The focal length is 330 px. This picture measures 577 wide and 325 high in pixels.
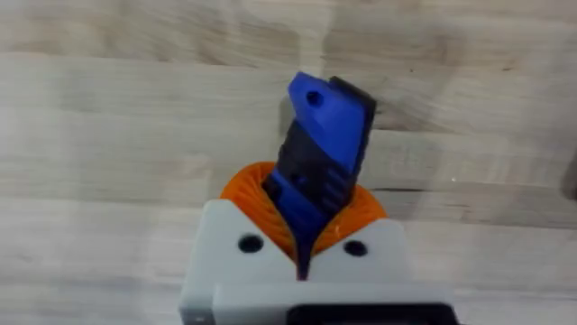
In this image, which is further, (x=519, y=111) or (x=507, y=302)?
(x=507, y=302)

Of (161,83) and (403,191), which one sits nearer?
(161,83)

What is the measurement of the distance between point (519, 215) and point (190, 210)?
1.056 ft

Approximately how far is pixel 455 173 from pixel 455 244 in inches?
3.18

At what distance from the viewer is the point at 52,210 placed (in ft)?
1.03

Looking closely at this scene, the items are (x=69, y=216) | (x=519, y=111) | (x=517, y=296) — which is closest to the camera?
(x=519, y=111)

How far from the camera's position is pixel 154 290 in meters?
0.35

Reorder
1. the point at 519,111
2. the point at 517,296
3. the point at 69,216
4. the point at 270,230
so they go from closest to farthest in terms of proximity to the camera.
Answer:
the point at 270,230 < the point at 519,111 < the point at 69,216 < the point at 517,296

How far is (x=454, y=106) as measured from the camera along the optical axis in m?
0.28

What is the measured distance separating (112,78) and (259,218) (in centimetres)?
19.2

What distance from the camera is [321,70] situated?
10.47 inches

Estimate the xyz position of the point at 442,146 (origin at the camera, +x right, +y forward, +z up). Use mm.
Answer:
(134, 295, 10)

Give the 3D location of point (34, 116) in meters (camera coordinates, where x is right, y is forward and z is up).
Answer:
(-0.218, 0.278, 0.035)

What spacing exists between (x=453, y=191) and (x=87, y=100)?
1.097 ft

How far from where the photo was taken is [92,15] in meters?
0.25

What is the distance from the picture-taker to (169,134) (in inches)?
11.30

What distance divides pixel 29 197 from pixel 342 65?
31.0 centimetres

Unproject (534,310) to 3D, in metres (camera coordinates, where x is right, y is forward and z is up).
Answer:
(0.273, 0.372, -0.172)

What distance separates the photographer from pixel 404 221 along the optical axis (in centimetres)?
32.6

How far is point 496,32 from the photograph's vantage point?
256 mm

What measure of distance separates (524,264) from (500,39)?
238mm

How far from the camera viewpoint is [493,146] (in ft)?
0.97
